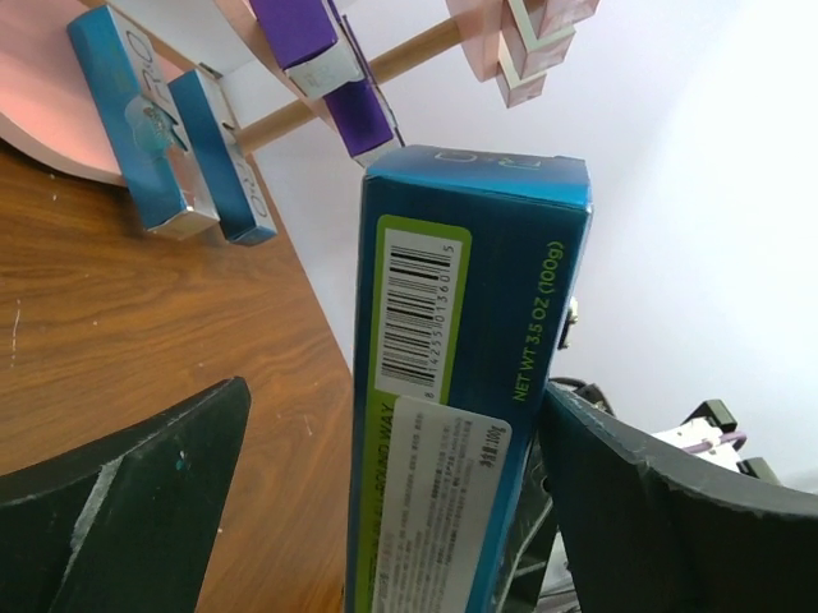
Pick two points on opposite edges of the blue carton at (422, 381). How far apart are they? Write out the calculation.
True span ≈ 4.7 cm
Edges: (354, 377), (543, 389)
Apparent span = √((543 - 354)² + (389 - 377)²) = 189 px
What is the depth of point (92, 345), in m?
0.33
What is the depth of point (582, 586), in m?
0.11
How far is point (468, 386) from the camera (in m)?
0.12
